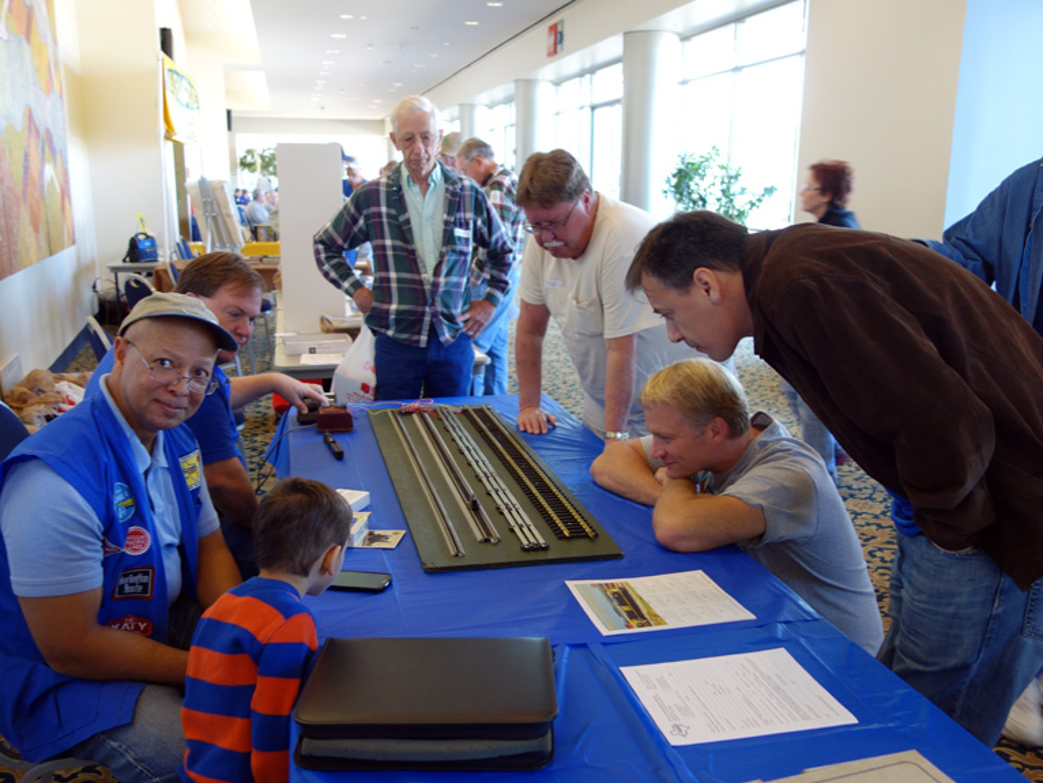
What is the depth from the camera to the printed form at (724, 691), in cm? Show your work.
Opposite edges: (621, 667), (856, 723)
Physical span across the line of sight ≈ 33.7 cm
Span in the image = √((856 - 621)² + (723 - 667)²) = 242 px
Focal length ≈ 810 px
Depth = focal length · physical span / span in the image = 810 · 33.7 / 242 = 112.8 cm
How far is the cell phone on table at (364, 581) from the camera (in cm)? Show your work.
Opposite edges: (334, 580), (391, 583)
Physical span across the line of sight ≈ 10.1 cm
Span in the image = √((391 - 334)² + (583 - 580)²) = 57 px
Depth = focal length · physical span / span in the image = 810 · 10.1 / 57 = 143.5 cm
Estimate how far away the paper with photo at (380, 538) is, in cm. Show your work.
Opposite edges: (356, 542), (400, 542)
Physical span across the line of sight ≈ 9.0 cm
Span in the image = 400 - 356 = 44 px
Depth = focal length · physical span / span in the image = 810 · 9.0 / 44 = 165.7 cm
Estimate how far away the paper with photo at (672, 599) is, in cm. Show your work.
Opposite edges: (566, 581), (754, 617)
Physical span across the line of sight ≈ 33.1 cm
Span in the image = √((754 - 566)² + (617 - 581)²) = 191 px
Depth = focal length · physical span / span in the image = 810 · 33.1 / 191 = 140.4 cm
